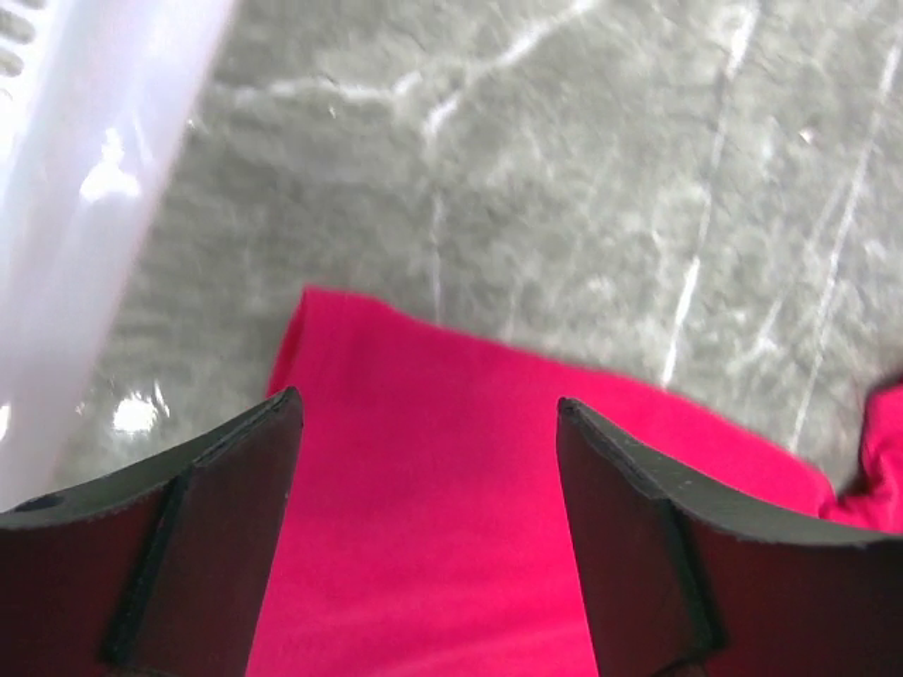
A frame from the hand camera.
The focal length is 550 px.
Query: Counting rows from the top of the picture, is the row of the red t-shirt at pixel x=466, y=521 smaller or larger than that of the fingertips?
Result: larger
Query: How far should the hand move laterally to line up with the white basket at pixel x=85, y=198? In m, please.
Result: 0.11 to the left
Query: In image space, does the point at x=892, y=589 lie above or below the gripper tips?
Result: below
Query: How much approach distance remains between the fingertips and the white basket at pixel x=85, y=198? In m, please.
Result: 0.06
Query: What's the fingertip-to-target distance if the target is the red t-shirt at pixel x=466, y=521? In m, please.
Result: 0.11
